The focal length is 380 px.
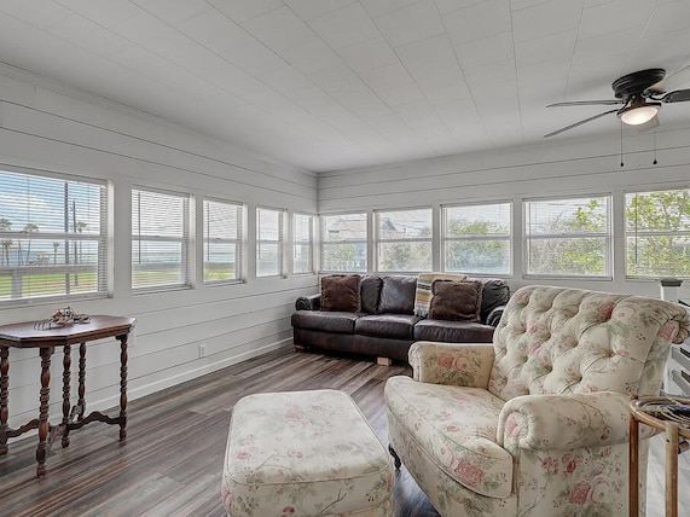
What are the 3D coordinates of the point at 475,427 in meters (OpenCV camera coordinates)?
(0.55, 0.71, 1.61)

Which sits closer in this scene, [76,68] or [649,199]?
[76,68]

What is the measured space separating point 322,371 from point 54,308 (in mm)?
2442

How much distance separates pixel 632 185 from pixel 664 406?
3.65 metres

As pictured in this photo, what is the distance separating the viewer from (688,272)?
392 centimetres

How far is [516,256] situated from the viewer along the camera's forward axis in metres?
4.70

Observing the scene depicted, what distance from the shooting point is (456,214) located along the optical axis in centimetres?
513

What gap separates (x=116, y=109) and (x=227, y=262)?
74.1 inches

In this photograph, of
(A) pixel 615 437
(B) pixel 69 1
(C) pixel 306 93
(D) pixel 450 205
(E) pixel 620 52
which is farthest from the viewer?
(D) pixel 450 205

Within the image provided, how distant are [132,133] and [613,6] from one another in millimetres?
3495

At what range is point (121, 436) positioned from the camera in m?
2.58

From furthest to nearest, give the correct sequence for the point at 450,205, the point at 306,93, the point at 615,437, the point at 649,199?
the point at 450,205 → the point at 649,199 → the point at 306,93 → the point at 615,437

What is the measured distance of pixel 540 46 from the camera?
2.39 metres

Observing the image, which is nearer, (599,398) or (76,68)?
(599,398)

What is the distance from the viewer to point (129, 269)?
10.8 feet

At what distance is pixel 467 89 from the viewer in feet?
9.95

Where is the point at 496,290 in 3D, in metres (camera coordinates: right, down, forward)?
(1.73, 0.37, 4.40)

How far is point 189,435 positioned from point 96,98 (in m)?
2.66

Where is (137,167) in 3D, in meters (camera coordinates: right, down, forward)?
(-1.83, -0.80, 3.33)

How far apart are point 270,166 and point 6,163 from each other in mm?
2822

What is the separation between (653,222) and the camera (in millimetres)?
4066

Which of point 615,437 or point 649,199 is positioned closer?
point 615,437

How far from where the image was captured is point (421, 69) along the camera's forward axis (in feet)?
8.76
